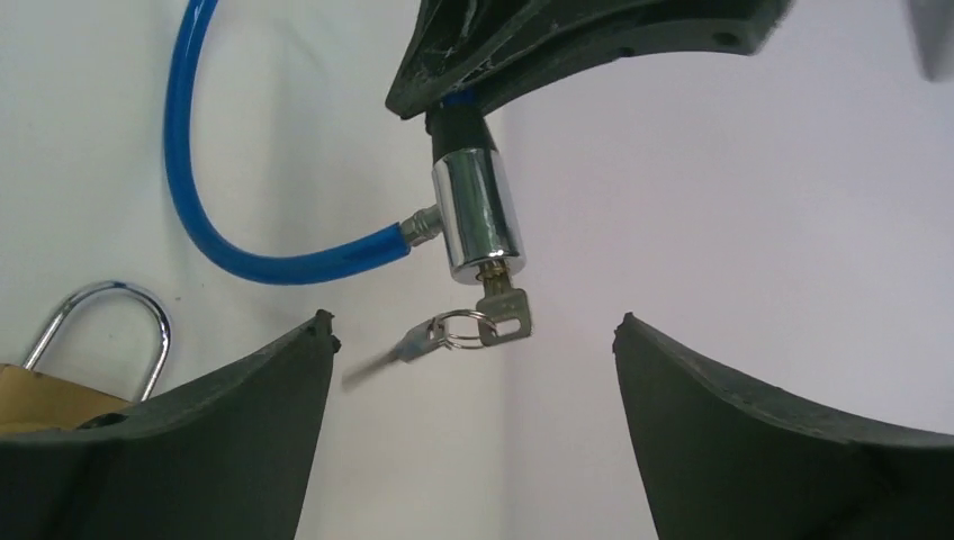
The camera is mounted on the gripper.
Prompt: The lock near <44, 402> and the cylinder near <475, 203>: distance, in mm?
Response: Around 185 mm.

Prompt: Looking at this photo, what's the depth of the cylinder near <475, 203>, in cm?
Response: Around 15.6 cm.

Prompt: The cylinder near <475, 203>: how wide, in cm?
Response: Around 2.3 cm.

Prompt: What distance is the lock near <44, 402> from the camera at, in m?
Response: Around 0.186 m.

